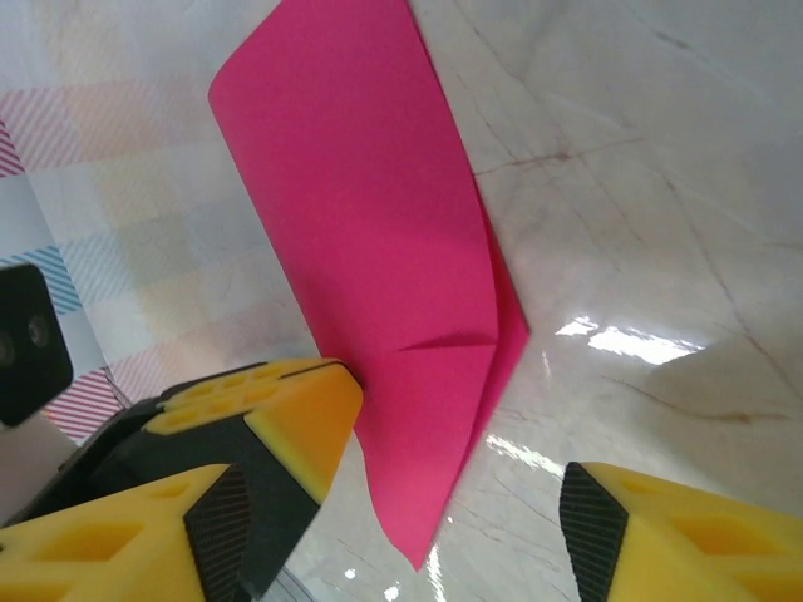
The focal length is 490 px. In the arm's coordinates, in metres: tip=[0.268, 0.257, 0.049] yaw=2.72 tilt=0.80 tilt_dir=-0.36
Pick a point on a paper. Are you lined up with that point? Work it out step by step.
Paper: at (330, 107)
Where the gripper would land if it went straight down: (522, 392)
Offset right in the image ≈ -0.064 m
Offset up in the image ≈ 0.059 m
Image right, in the arm's axes = (cos(yaw), sin(yaw)) = (cos(2.72), sin(2.72)) = (-0.912, 0.409)
Image up, in the arm's axes = (-sin(yaw), cos(yaw)) = (-0.409, -0.912)
Move = offset right × image right + offset up × image up = -0.064 × (-0.912, 0.409) + 0.059 × (-0.409, -0.912) = (0.034, -0.080) m
New position = tip + move = (0.268, 0.257) + (0.034, -0.080) = (0.302, 0.177) m
Length of the move = √(0.034² + (-0.080)²) = 0.087 m
Lined up (within 0.02 m)? 0.087 ≥ 0.02, so no
